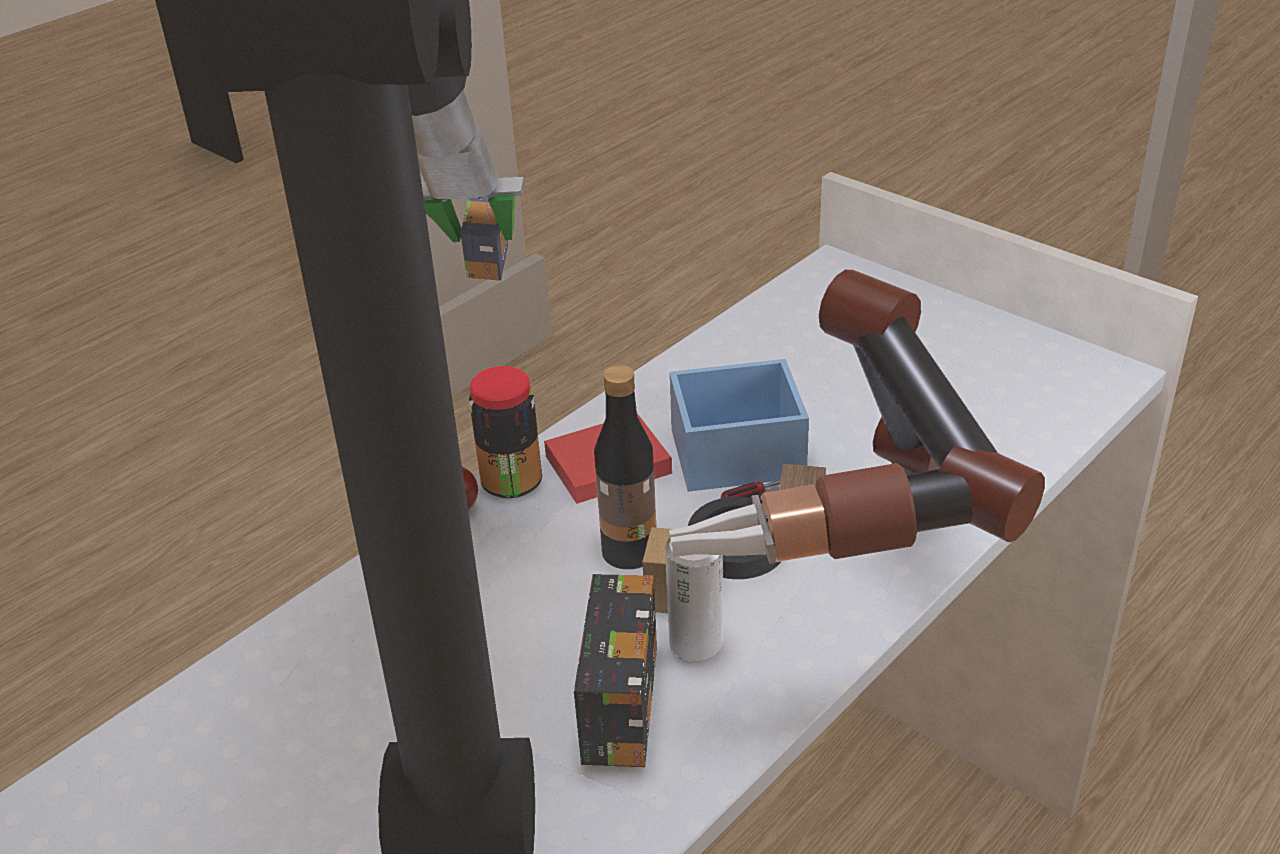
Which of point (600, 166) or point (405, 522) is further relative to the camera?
point (600, 166)

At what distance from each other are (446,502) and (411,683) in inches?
5.68

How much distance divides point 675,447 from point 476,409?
0.846 feet

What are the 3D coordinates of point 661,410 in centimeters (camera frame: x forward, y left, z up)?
(168.3, -2.6, 2.0)

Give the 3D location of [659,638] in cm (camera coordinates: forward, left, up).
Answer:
(137.6, -1.9, -21.1)

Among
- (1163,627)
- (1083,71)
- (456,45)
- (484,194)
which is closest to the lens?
(456,45)

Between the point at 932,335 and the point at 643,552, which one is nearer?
the point at 643,552

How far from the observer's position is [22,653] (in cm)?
262.5

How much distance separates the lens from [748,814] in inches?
89.06

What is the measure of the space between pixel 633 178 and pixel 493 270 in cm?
286.6

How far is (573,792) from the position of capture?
123.0cm

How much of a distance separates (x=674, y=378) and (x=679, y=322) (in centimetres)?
188.1

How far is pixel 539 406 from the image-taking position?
319.6 centimetres

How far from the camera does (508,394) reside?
148.0cm

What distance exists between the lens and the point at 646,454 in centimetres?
138.3

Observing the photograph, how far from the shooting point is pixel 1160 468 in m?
2.926

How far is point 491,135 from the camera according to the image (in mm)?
3374

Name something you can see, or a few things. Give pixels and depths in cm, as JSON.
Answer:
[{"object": "box", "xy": [616, 671], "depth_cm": 121.0}, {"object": "can", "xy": [694, 605], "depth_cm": 129.7}]
